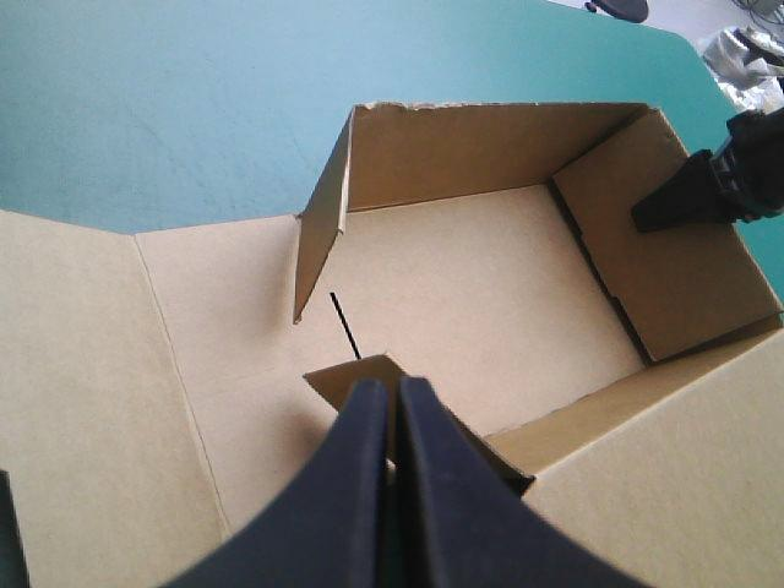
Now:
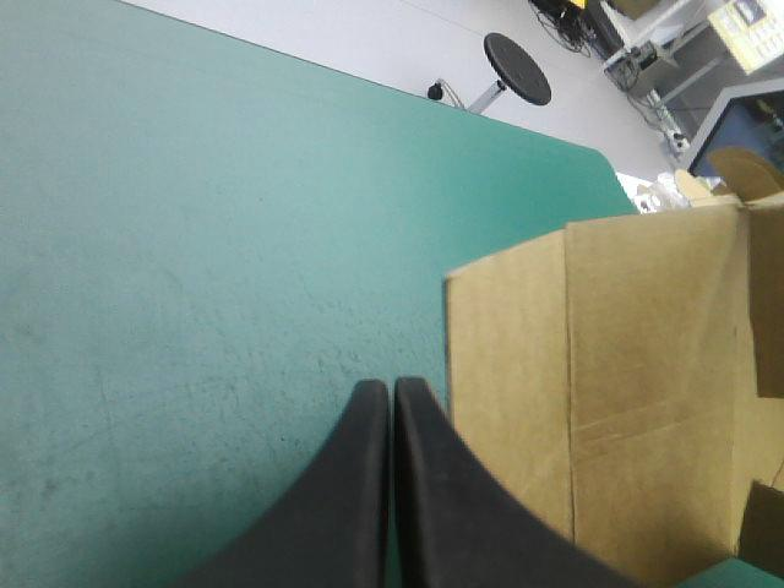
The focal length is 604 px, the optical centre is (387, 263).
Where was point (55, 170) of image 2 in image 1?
[33, 33]
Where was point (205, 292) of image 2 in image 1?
[185, 147]
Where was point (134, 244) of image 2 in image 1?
[111, 100]
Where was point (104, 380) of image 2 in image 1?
[73, 217]
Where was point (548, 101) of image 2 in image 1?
[644, 19]
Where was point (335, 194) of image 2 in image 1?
[339, 65]
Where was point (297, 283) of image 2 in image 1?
[290, 146]
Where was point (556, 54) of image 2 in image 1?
out of view
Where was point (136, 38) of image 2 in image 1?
out of view
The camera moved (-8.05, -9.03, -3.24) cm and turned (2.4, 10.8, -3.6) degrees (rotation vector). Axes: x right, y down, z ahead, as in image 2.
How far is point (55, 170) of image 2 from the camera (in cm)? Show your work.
In image 1: (33, 33)
Lens distortion: small
Corrected for the turn = (33, 33) rotated by (-2.4, -10.8, 3.6) degrees = (-115, 3)
Disparity in x = -115 − 55 = -170 px
Pixels from centre = -115 − 387 = -502 px
Depth = (focal length × move right − pixels from centre × move ahead) ÷ disparity = (604 × (-8.05) − (-502) × (-3.24)) ÷ (-170) = (-4862.2 − 1626.48) ÷ (-170) = -6488.68 ÷ (-170) = 38.2 cm
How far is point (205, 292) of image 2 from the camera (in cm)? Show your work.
In image 1: (185, 147)
Lens distortion: small
Corrected for the turn = (185, 147) rotated by (-2.4, -10.8, 3.6) degrees = (58, 147)
Disparity in x = 58 − 205 = -147 px
Pixels from centre = 58 − 387 = -329 px
Depth = (focal length × move right − pixels from centre × move ahead) ÷ disparity = (604 × (-8.05) − (-329) × (-3.24)) ÷ (-147) = (-4862.2 − 1065.96) ÷ (-147) = -5928.16 ÷ (-147) = 40.3 cm
